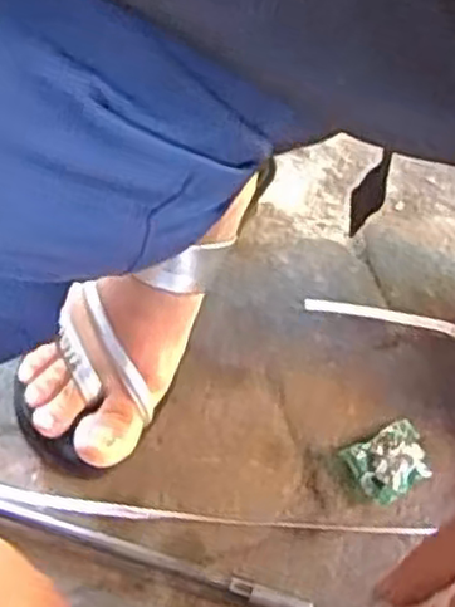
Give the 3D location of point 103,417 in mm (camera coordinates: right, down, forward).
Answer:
(-71, 65, 507)

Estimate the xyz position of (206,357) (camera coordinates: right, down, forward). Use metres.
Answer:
(-0.013, 0.034, 0.559)

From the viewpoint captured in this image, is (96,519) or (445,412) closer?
(96,519)

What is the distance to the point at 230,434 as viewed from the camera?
54.1 centimetres

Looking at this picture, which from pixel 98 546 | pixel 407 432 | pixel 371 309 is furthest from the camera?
pixel 371 309

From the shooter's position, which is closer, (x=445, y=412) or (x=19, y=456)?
(x=19, y=456)

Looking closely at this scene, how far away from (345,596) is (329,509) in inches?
1.99

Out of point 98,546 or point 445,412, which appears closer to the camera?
point 98,546

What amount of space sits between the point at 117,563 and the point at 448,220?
1.144 feet

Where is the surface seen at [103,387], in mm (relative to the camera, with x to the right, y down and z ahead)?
(-72, 49, 513)

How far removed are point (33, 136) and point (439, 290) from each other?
0.465 m

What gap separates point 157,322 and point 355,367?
0.141 m

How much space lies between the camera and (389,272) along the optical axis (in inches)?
24.57

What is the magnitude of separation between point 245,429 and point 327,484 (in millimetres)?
58

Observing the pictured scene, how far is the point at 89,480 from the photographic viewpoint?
1.677 feet

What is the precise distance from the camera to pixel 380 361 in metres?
0.580

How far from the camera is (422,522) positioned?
524mm

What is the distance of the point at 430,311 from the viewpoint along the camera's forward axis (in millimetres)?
610

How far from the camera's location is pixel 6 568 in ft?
1.193

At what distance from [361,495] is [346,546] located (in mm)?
33

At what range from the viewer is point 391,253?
633mm

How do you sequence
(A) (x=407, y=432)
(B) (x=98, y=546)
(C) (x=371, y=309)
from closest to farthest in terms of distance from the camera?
(B) (x=98, y=546)
(A) (x=407, y=432)
(C) (x=371, y=309)

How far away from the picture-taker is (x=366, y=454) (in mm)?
534
